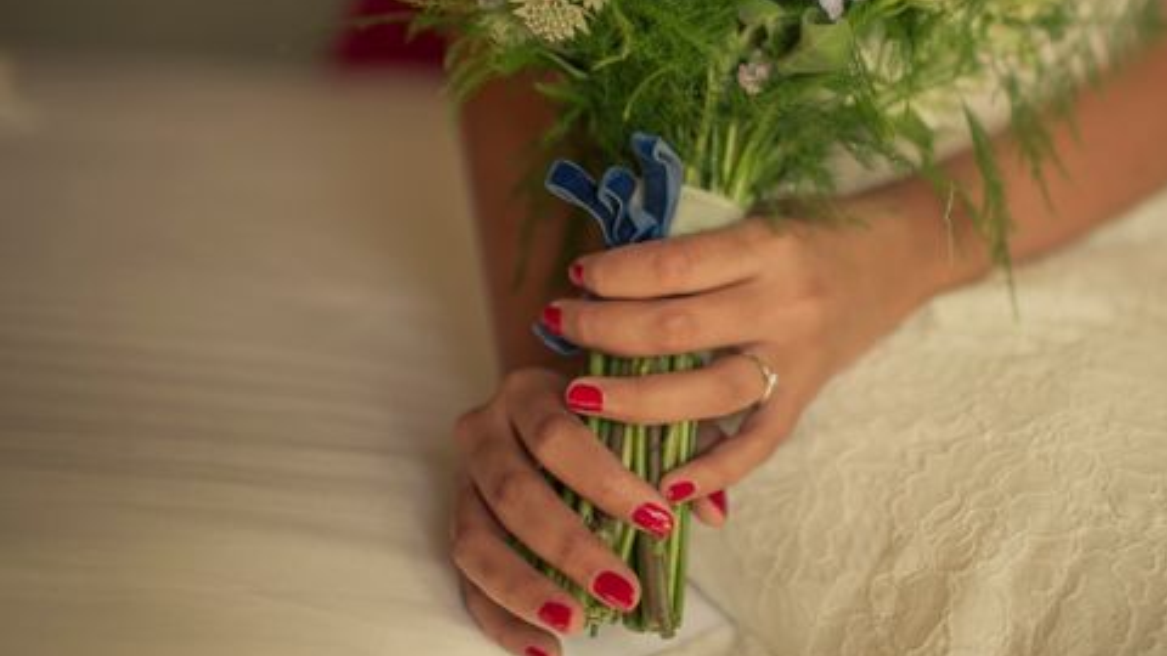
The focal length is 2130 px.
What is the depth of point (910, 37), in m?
0.829
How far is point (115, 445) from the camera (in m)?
0.954
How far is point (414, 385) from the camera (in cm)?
105.3
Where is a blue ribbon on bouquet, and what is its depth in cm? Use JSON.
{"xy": [621, 202], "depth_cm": 84.7}
